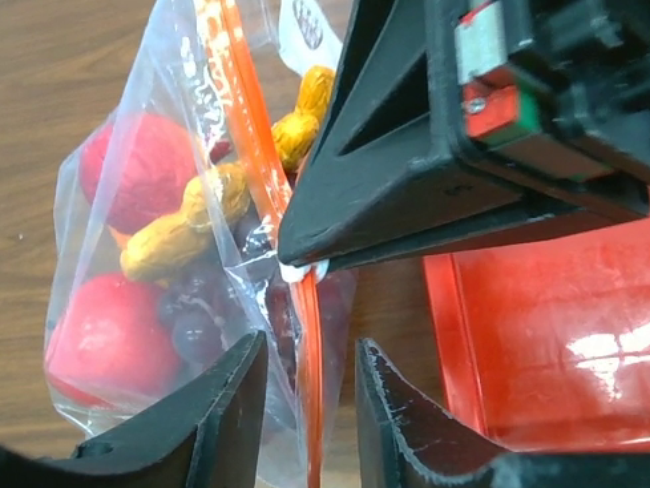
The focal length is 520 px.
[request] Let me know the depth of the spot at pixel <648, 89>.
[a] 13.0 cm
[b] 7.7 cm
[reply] [b] 7.7 cm
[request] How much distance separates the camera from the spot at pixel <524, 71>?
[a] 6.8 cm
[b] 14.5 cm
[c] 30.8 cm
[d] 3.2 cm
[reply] [a] 6.8 cm
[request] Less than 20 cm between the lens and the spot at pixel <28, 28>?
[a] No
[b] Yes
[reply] [a] No
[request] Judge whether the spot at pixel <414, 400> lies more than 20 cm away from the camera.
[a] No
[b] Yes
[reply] [a] No
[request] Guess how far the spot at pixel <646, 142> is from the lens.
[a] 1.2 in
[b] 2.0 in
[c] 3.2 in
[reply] [c] 3.2 in
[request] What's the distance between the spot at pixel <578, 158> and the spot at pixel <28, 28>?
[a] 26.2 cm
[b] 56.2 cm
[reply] [b] 56.2 cm
